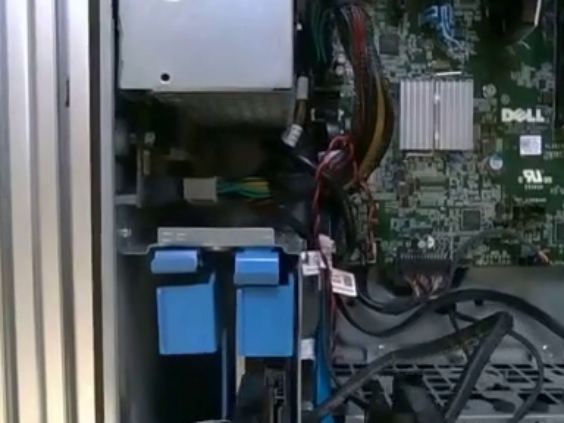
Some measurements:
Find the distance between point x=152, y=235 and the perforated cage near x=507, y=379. 0.22 m.
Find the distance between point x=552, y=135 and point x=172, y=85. 0.25 m.
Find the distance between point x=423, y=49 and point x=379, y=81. 0.08 m.
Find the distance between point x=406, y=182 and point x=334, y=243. 0.07 m.
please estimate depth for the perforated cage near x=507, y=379 0.33 m.
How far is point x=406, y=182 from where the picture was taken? 0.35 m.
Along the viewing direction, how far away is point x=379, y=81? 0.29 m.
